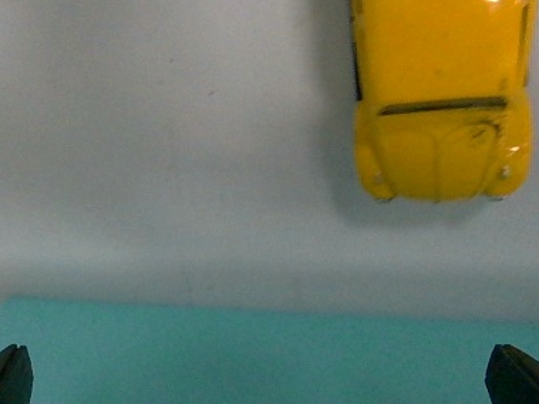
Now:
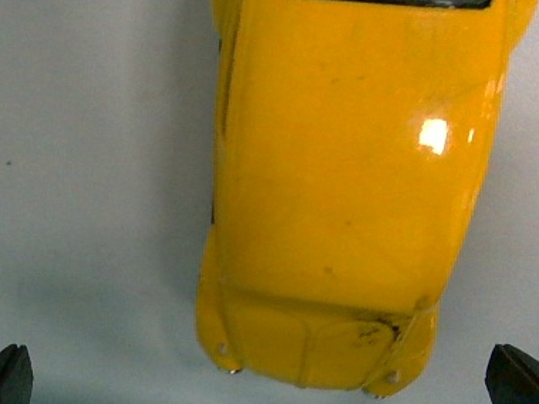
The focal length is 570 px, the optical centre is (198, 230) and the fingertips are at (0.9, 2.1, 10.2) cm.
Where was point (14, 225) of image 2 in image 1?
[217, 139]
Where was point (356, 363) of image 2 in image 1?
[474, 162]
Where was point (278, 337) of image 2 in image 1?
[415, 153]
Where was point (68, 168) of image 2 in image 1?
[252, 87]
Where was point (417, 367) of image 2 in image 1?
[522, 166]
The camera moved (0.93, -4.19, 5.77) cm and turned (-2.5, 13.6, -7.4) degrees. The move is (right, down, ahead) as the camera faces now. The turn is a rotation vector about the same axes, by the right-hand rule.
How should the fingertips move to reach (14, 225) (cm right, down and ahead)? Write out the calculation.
In image 1: (217, 139)
Lens distortion: small
With the camera's turn undone = (217, 139) rotated by (2.5, -13.6, 7.4) degrees = (94, 106)
Disparity in y = 106 - 225 = -119 px
Pixels from centre = 106 - 230 = -124 px
Depth = (focal length * move down - pixels from centre * move ahead) / disparity = (570 * (-4.19) - (-124) * 5.77) / (-119) = (-2388.3 - (-715.48)) / (-119) = -1672.82 / (-119) = 14.1 cm
Right of the camera = (x - centre x) * depth / focal length = (14 - 198) * 14.1 / 570 = -4.6 cm
Down from the camera = (y - centre y) * depth / focal length = (225 - 230) * 14.1 / 570 = -0.1 cm
From the fingertips = (right, down, depth) - fingertips = (-4.6, -0.1, 14.1) - (0.9, 2.1, 10.2) = (-5.5, -2.2, 3.9) cm
Between the fingers? no
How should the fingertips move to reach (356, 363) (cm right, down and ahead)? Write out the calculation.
In image 1: (474, 162)
Lens distortion: small
With the camera's turn undone = (474, 162) rotated by (2.5, -13.6, 7.4) degrees = (330, 168)
Disparity in y = 168 - 363 = -195 px
Pixels from centre = 168 - 230 = -62 px
Depth = (focal length * move down - pixels from centre * move ahead) / disparity = (570 * (-4.19) - (-62) * 5.77) / (-195) = (-2388.3 - (-357.74)) / (-195) = -2030.56 / (-195) = 10.4 cm
Right of the camera = (x - centre x) * depth / focal length = (356 - 198) * 10.4 / 570 = 2.9 cm
Down from the camera = (y - centre y) * depth / focal length = (363 - 230) * 10.4 / 570 = 2.4 cm
From the fingertips = (right, down, depth) - fingertips = (2.9, 2.4, 10.4) - (0.9, 2.1, 10.2) = (2.0, 0.3, 0.2) cm
Between the fingers? maybe
